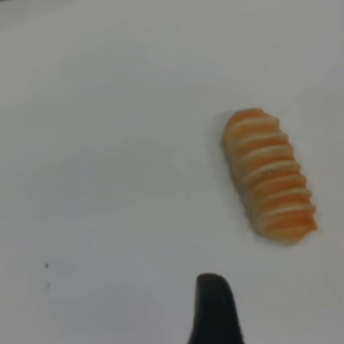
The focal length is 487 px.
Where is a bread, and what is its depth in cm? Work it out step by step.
Location: (269, 175)
Edges: (239, 111), (296, 242)
Size in pixels = sqrt((296 - 239)^2 + (242 - 111)^2) = 143 px
Actual size: about 13.8 cm
Depth = focal length * actual size / size in pixels = 487 * 13.8 / 143 = 47.0 cm
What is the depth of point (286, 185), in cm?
45.2
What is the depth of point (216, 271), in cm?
45.9
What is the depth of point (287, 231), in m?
0.445
